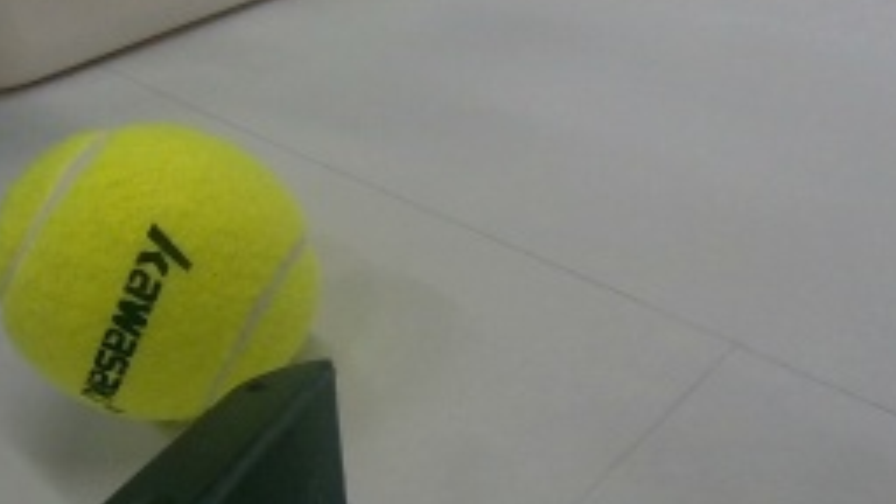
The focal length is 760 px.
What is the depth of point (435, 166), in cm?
27.4
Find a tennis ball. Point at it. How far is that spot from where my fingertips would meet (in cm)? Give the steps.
Where the fingertips would meet: at (625, 411), depth ≈ 11.2 cm
Tennis ball: at (152, 257), depth ≈ 14.8 cm
Ahead = object depth - fingertip depth = 14.8 - 11.2 = 3.6 cm
Right of the fingertips ≈ -9.0 cm
Down from the fingertips ≈ -2.8 cm
Straight-line distance = sqrt(ahead^2 + right^2 + down^2) = sqrt(3.6^2 + (-9.0)^2 + (-2.8)^2) = 10.1 cm
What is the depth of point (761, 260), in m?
0.216
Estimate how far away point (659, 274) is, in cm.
21.6
